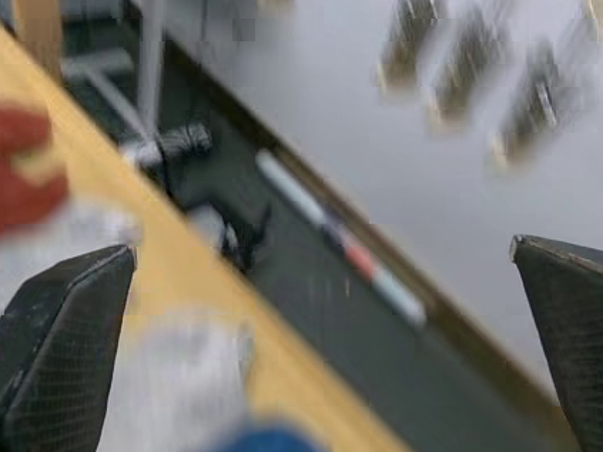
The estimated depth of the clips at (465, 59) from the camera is 0.236 m.
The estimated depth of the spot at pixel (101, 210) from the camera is 0.398 m.
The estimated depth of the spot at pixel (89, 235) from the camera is 0.377 m.
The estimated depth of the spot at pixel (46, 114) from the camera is 0.469 m.
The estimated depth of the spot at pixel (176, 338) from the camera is 0.330 m.
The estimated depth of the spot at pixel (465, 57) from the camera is 0.236 m.
